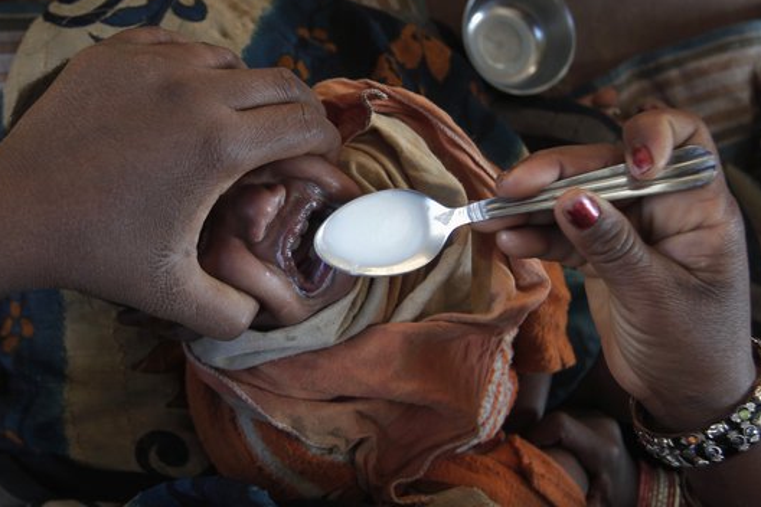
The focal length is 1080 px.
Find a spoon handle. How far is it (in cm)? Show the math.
Pixel: (610, 186)
Endpoints: (466, 212), (714, 163)
Size in pixels = √((714 - 466)² + (212 - 163)²) = 253 px
Real size ≈ 8.3 cm
Distance = focal length · real size / size in pixels = 1080 · 8.3 / 253 = 35.4 cm
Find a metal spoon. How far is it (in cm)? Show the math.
Pixel: (433, 223)
Endpoints: (314, 247), (715, 163)
Size in pixels = √((715 - 314)² + (247 - 163)²) = 410 px
Real size ≈ 14.8 cm
Distance = focal length · real size / size in pixels = 1080 · 14.8 / 410 = 39.0 cm
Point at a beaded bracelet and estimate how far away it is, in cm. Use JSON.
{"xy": [725, 429], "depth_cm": 38.9}
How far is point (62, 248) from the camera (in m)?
0.341
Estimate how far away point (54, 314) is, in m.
0.474
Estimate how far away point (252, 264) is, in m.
0.372
